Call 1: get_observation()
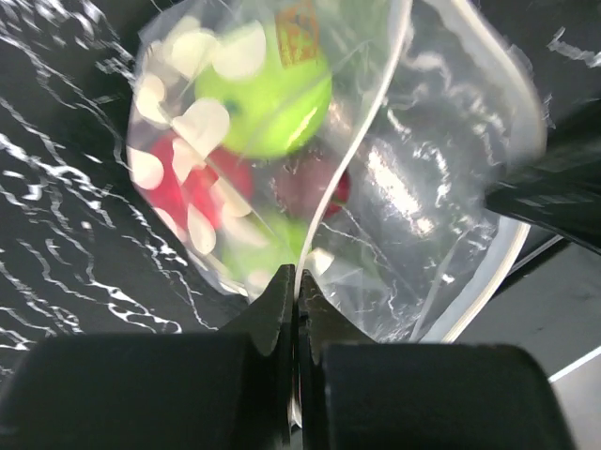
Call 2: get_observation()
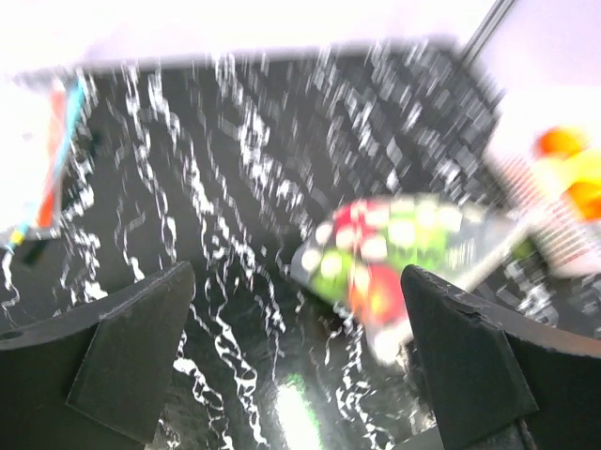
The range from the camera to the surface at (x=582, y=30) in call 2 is 71 centimeters.
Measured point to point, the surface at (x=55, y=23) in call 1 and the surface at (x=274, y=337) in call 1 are 31 centimeters apart.
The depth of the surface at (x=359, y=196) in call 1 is 31 centimeters.
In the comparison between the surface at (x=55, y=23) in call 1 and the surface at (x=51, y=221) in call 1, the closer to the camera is the surface at (x=55, y=23) in call 1.
